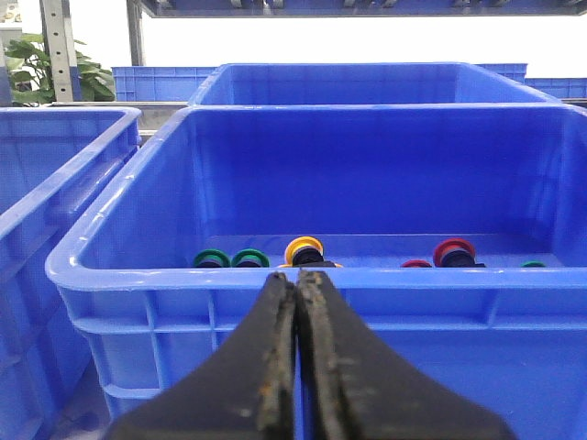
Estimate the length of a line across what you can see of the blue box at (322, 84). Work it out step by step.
Actual size: about 42.3 cm
Edge pixels: (202, 85), (516, 83)
Apparent size = sqrt((516 - 202)^2 + (85 - 83)^2) = 314 px
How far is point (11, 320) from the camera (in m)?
0.264
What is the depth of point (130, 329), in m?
0.216
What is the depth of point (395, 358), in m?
0.073
